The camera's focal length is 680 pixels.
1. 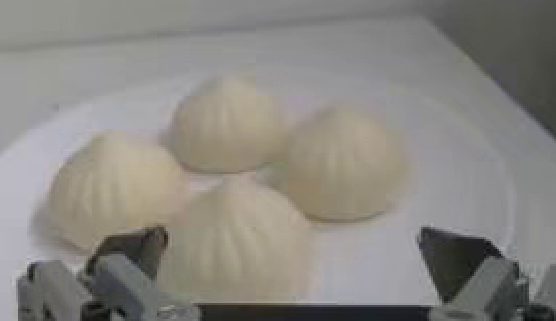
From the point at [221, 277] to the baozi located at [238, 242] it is 1.7 centimetres.
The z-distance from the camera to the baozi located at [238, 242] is 31.6 centimetres.
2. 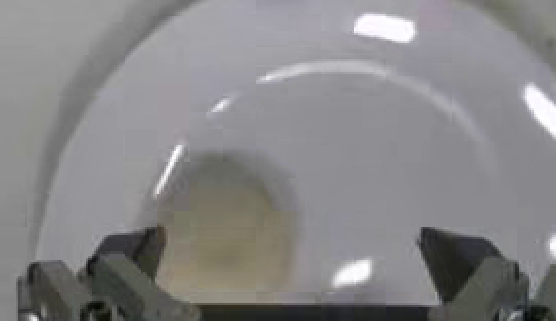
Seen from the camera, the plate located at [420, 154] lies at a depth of 37.8 centimetres.
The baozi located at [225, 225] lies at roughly 36.8 centimetres from the camera.
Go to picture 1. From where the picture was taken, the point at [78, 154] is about 37.4 centimetres away.
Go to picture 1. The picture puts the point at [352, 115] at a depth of 39.0 centimetres.
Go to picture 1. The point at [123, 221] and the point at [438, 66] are 33.2 centimetres apart.
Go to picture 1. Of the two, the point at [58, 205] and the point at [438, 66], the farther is the point at [438, 66].
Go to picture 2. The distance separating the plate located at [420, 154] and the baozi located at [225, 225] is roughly 11.3 centimetres.
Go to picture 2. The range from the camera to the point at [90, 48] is 35.5 centimetres.
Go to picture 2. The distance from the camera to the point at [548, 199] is 38.7 centimetres.
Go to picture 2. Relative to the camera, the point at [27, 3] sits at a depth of 35.0 centimetres.
